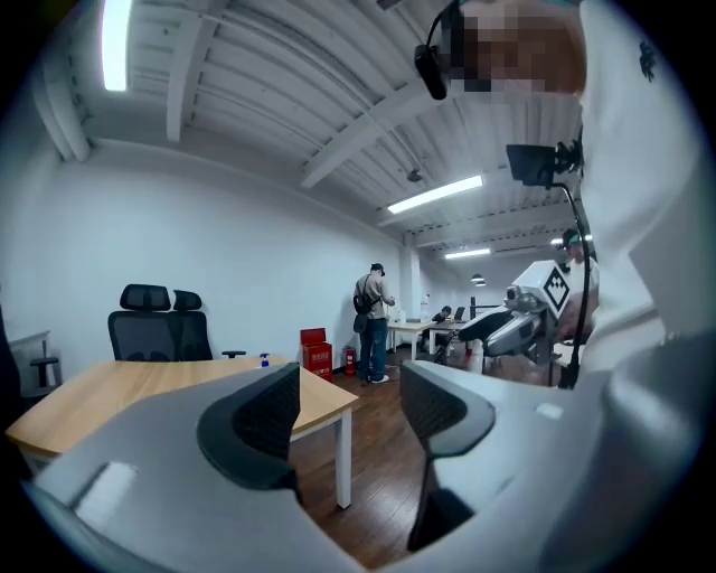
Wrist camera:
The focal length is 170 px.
**how far away is the spot at column 354, row 198 from the camera in this shot
Use metres.**
2.39

**Work out how far the spot at column 395, row 150 is from the camera's viewpoint. Use metres.**
1.47

**What's nearer the camera in this picture, the spot at column 422, row 339 or the spot at column 324, row 280?**
spot at column 324, row 280

**Camera-to-spot at column 420, row 284 range, in metres?**
3.69

**Verify: the spot at column 401, row 131 has smaller depth from the camera than the spot at column 434, row 151. Return a boolean.**
True

**Measure the spot at column 420, row 284 to the spot at column 324, row 280, straight line. Use metres.**
2.45

